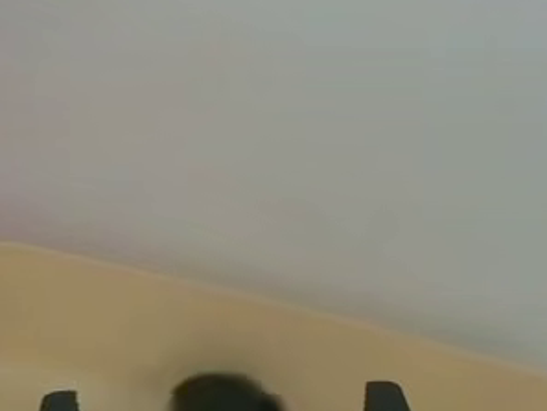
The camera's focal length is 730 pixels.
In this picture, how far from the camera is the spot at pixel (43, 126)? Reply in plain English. The spot at pixel (43, 126) lies at roughly 344 millimeters from the camera.
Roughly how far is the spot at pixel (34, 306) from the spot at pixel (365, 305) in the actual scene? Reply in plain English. As the crow flies, the spot at pixel (34, 306) to the spot at pixel (365, 305) is 157 millimeters.
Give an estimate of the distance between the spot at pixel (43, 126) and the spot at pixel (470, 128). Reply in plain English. A string stretched from the spot at pixel (43, 126) to the spot at pixel (470, 128) would measure 194 millimeters.
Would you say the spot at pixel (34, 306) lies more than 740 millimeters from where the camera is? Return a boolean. false
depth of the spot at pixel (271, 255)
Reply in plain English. Relative to the camera, the spot at pixel (271, 255) sits at a depth of 352 millimeters.
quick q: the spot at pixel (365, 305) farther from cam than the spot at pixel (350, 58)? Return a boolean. true
